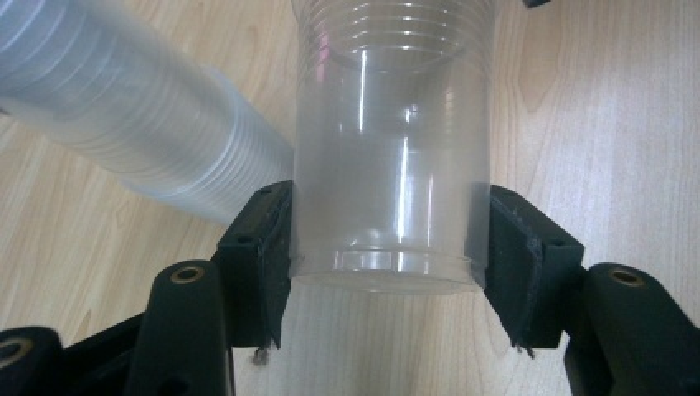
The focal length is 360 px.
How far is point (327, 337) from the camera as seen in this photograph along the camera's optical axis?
21.6 cm

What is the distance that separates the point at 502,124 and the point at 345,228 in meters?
0.19

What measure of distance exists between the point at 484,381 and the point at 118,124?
0.21 metres

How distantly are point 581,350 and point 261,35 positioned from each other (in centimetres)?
30.6

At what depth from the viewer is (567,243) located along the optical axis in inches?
2.81

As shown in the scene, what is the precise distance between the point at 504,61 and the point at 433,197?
0.669 ft

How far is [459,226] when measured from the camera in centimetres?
8.0

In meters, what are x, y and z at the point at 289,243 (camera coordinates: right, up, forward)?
(-0.015, -0.011, 0.090)

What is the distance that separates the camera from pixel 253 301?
75 mm

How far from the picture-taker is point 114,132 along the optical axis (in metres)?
0.13

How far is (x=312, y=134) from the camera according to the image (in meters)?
0.09

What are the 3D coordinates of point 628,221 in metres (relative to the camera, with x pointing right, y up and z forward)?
(0.153, -0.013, 0.196)

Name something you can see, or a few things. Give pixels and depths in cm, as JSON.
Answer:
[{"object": "single cup", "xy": [388, 149], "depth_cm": 7.9}]

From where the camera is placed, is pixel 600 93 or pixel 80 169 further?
pixel 80 169

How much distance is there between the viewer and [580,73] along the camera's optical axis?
0.740 ft

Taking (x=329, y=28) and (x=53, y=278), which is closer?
(x=329, y=28)

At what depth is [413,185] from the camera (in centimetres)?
7.8

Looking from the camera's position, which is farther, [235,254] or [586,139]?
[586,139]
